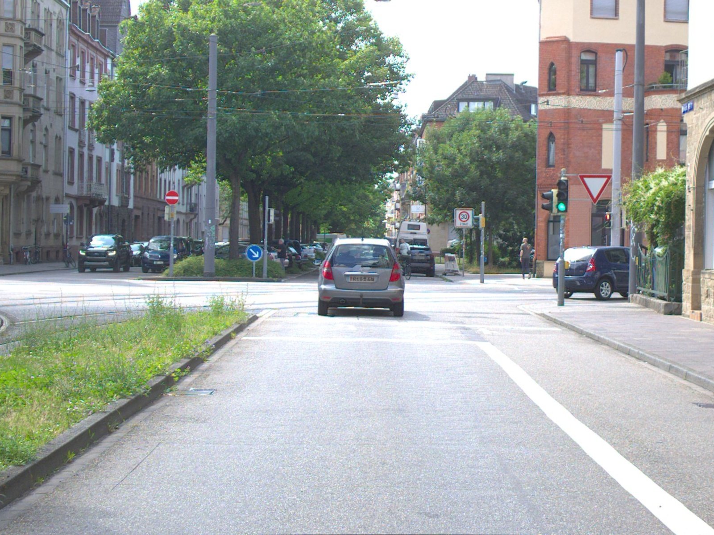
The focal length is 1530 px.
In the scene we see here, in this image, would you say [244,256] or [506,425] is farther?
[244,256]

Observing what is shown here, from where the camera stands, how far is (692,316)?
101 ft

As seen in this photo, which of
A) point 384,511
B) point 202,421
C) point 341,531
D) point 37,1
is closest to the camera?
point 341,531

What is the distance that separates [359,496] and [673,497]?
6.48 feet

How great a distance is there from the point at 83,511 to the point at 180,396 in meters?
6.73

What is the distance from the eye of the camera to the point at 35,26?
7926 cm

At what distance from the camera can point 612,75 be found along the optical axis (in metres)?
69.0

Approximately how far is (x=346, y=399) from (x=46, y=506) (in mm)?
6287

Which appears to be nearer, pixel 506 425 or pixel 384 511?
pixel 384 511

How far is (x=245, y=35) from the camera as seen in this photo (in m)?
63.1

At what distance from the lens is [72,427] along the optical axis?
11299 mm

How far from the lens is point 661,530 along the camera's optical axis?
8279 millimetres

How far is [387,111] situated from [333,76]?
273 inches

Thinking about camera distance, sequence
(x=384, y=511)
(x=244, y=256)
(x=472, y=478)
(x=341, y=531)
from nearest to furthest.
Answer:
1. (x=341, y=531)
2. (x=384, y=511)
3. (x=472, y=478)
4. (x=244, y=256)

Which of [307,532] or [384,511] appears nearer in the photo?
[307,532]

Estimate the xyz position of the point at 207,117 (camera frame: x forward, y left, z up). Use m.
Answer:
(65.77, 6.41, 6.44)

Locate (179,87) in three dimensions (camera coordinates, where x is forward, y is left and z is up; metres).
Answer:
(62.05, 7.21, 7.28)

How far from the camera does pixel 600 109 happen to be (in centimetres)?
6898

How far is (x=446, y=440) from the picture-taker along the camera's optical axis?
11970 millimetres

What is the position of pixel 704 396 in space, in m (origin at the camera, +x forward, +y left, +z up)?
(16.52, -3.76, -1.38)

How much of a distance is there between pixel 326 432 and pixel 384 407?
5.53ft

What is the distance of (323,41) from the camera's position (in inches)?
2512

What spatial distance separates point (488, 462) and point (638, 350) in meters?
12.1
